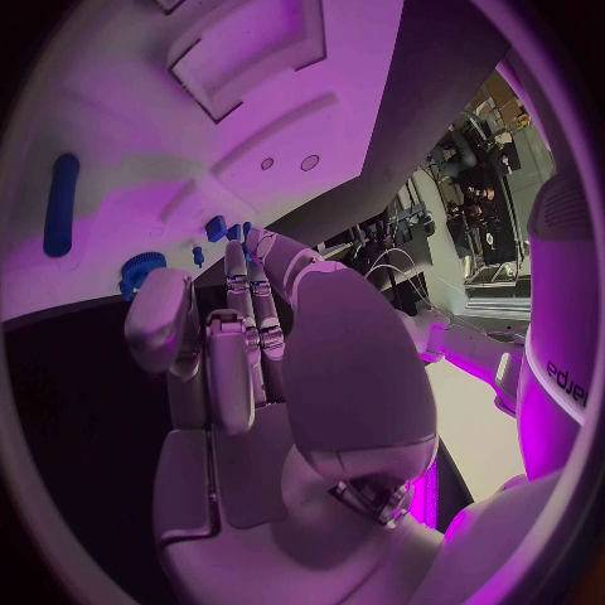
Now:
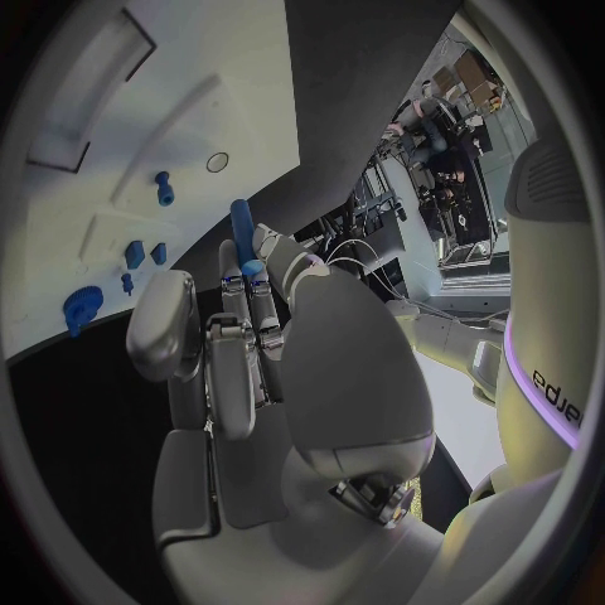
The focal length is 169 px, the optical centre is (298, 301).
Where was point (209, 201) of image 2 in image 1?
[288, 194]
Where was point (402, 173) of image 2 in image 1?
[431, 186]
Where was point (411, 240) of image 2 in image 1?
[438, 255]
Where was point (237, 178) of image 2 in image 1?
[315, 179]
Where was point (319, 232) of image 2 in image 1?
[348, 239]
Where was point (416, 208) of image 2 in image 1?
[444, 223]
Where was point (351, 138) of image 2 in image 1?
[402, 157]
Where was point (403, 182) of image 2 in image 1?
[433, 195]
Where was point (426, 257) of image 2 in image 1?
[452, 274]
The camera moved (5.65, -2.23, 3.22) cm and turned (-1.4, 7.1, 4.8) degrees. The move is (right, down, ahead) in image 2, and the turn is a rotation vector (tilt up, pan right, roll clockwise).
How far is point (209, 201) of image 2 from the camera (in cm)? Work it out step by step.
Match in image 1: (288, 194)
Lens distortion: too large to triangulate
Depth ≈ 17.2 cm
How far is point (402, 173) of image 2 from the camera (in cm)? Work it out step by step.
Match in image 1: (431, 186)
Lens distortion: too large to triangulate
Depth ≈ 245.0 cm
